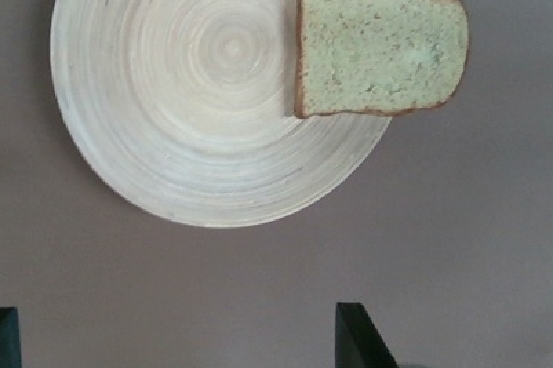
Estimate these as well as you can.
The distance separating the bread @ [382, 48] from the fingertips is 13.3 inches.
Compared with the jaws, the plate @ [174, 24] is off to the left.
To line up on the plate, the camera view shows the gripper should go up.
